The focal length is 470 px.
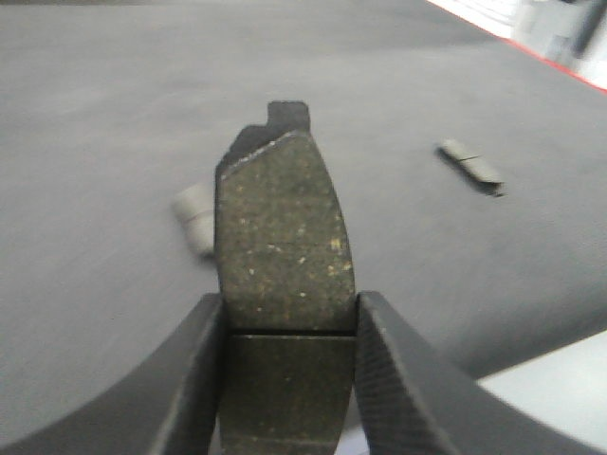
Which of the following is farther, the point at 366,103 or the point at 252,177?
the point at 366,103

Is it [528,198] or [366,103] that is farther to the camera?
[366,103]

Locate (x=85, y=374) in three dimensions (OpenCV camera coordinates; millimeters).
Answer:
(-144, 117, 330)

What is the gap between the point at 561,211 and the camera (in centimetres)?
55.0

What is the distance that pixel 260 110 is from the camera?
2.162 ft

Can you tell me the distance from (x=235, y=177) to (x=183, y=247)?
334 millimetres

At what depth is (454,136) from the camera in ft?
2.18

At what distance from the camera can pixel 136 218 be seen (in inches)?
17.95

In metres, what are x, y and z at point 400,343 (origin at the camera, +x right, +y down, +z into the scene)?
(0.022, 0.028, 0.095)

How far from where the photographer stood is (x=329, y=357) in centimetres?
11.9

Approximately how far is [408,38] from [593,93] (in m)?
0.36

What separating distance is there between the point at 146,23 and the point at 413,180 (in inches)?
23.94

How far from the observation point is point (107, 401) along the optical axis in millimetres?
77

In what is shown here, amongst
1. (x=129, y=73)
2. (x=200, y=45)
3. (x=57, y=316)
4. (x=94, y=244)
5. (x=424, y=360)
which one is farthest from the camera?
(x=200, y=45)

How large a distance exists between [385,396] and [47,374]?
31.1cm

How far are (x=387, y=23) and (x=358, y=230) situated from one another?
0.73 m

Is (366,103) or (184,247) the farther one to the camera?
(366,103)

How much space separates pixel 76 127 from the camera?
1.870 ft

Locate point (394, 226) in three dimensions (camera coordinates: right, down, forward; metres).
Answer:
(0.107, 0.020, 0.493)

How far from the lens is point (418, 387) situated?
0.257ft

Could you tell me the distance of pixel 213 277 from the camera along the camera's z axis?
0.41 meters

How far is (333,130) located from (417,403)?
1.912 feet

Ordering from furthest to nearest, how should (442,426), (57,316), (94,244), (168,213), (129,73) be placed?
(129,73) > (168,213) > (94,244) > (57,316) > (442,426)
